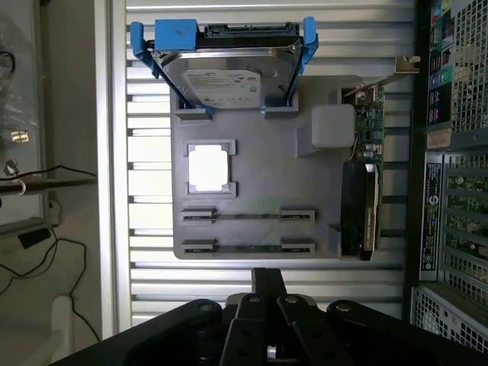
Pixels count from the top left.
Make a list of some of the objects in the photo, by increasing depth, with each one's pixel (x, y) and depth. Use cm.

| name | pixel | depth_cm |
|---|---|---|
| light grey plastic block | [329, 126] | 20.0 |
| light grey plastic block | [290, 111] | 30.3 |
| light grey plastic block | [335, 235] | 31.6 |
| light grey plastic block | [311, 213] | 31.9 |
| light grey plastic block | [192, 116] | 31.9 |
| light grey plastic block | [208, 212] | 32.3 |
| light grey plastic block | [290, 245] | 32.3 |
| light grey plastic block | [188, 244] | 32.9 |
| grey plastic tray | [268, 174] | 34.0 |
| clear plastic bag | [18, 108] | 109.3 |

